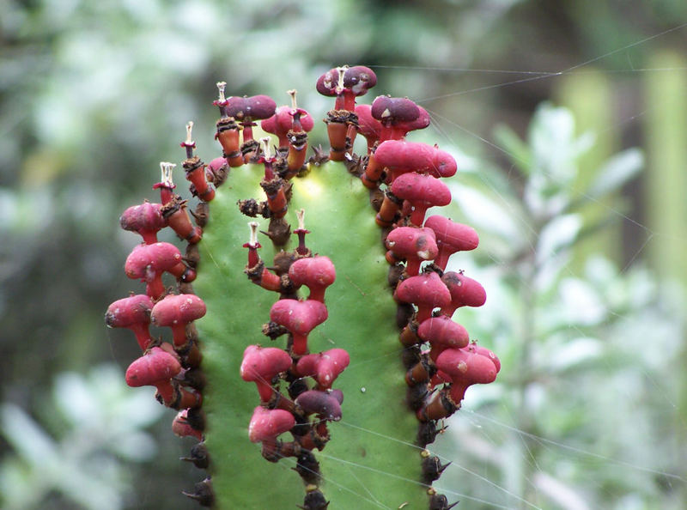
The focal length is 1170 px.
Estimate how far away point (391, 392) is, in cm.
29.4
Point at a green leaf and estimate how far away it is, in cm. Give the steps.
Pixel: (617, 173)
Opposite edges: (585, 197), (641, 152)
Span in the image = √((641 - 585)² + (197 - 152)²) = 72 px
True span ≈ 3.1 cm
Depth = focal length × true span / span in the image = 1170 × 3.1 / 72 = 50.4 cm
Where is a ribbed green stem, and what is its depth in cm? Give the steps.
Pixel: (349, 325)
Opposite edges: (258, 168), (333, 508)
Span in the image = √((333 - 258)² + (508 - 168)²) = 348 px
True span ≈ 8.8 cm
Depth = focal length × true span / span in the image = 1170 × 8.8 / 348 = 29.6 cm
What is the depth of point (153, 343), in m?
0.291
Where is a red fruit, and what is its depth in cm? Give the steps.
Pixel: (414, 159)
Opposite edges: (374, 153), (457, 166)
Span in the image = √((457 - 374)² + (166 - 153)²) = 84 px
True span ≈ 2.0 cm
Depth = focal length × true span / span in the image = 1170 × 2.0 / 84 = 27.9 cm
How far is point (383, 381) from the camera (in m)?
0.295
